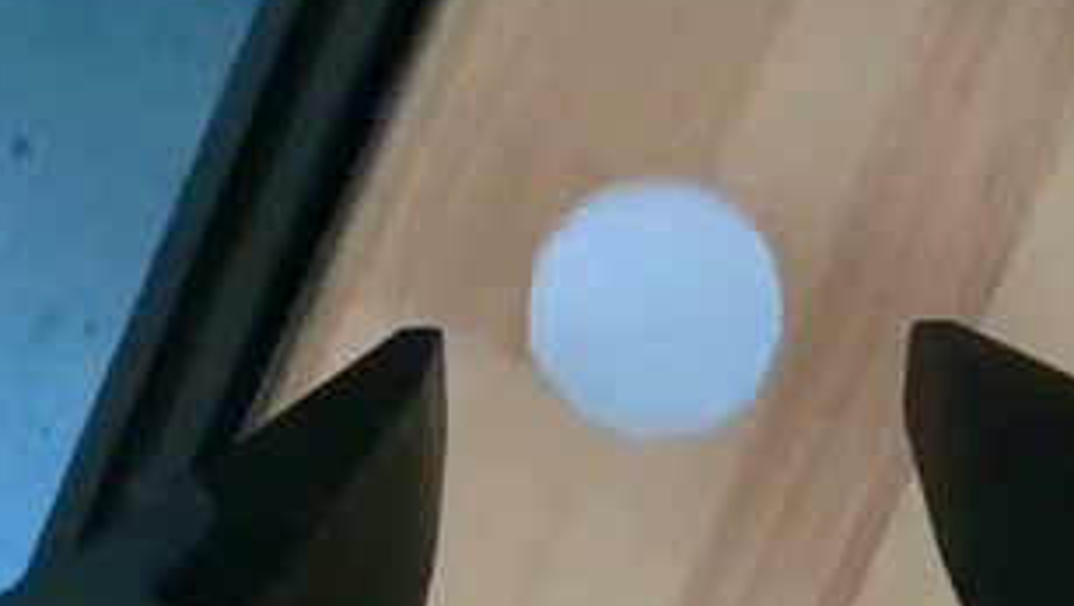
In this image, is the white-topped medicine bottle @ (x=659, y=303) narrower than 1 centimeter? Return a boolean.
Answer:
false
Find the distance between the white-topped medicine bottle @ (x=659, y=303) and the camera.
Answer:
The depth is 11.6 centimeters.
